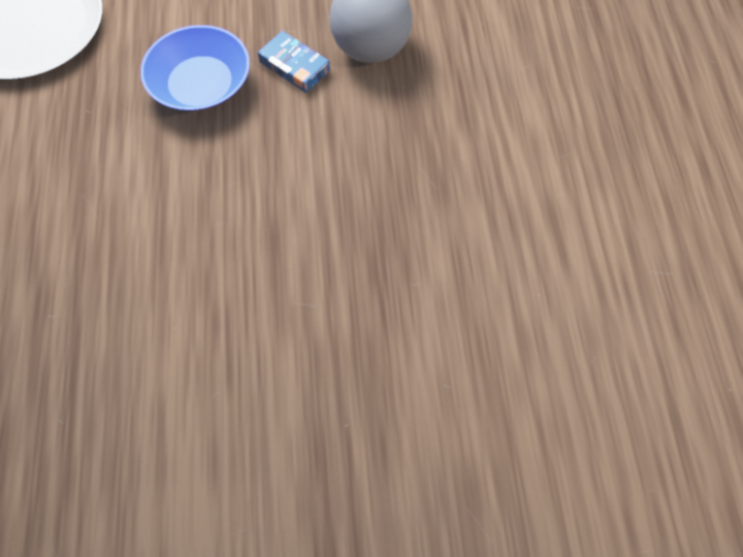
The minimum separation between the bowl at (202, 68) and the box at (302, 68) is 13 mm.
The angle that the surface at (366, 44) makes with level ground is 80°.
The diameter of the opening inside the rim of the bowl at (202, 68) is 82 mm.
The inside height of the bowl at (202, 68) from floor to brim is 18 mm.
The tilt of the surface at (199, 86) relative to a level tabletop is 0°.
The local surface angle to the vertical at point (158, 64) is 42°.
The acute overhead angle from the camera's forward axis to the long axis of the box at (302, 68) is 49°.
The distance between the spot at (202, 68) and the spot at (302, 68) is 85 mm.
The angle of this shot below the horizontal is 64°.
